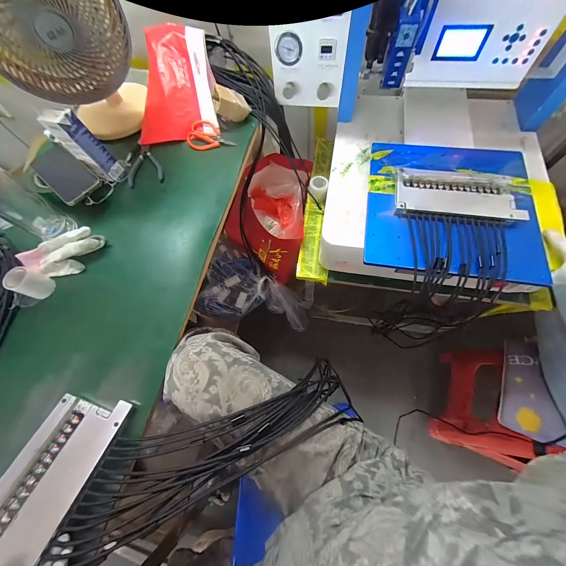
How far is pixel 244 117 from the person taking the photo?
58.1cm

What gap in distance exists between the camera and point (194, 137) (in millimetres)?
573

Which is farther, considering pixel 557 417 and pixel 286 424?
pixel 557 417

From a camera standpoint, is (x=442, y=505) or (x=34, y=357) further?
(x=34, y=357)

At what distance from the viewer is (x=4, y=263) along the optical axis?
45.6 centimetres

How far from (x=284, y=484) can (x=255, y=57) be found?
1071 mm

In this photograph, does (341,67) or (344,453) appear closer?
(344,453)

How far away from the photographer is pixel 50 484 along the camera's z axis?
0.313 metres

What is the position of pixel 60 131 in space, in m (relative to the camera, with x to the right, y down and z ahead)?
(-0.399, -0.272, 0.444)

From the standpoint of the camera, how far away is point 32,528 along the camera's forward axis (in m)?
0.294

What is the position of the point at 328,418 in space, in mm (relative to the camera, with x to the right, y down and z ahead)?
(74, 222, 406)

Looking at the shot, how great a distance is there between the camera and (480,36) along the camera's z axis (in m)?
0.469

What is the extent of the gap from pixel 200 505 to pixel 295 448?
0.780 m

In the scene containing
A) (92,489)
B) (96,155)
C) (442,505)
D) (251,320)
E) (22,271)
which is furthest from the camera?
(251,320)

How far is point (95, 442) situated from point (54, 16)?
0.672 meters

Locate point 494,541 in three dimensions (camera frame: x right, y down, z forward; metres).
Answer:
(0.128, 0.157, 0.151)

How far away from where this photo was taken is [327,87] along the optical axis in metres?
0.572

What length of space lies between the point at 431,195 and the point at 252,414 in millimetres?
488

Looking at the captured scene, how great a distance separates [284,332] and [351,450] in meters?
0.634

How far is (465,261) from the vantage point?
41.9 centimetres

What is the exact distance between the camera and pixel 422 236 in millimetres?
443

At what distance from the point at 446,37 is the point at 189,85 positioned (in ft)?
1.758

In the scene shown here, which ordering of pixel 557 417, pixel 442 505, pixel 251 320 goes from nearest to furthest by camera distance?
pixel 442 505 < pixel 557 417 < pixel 251 320
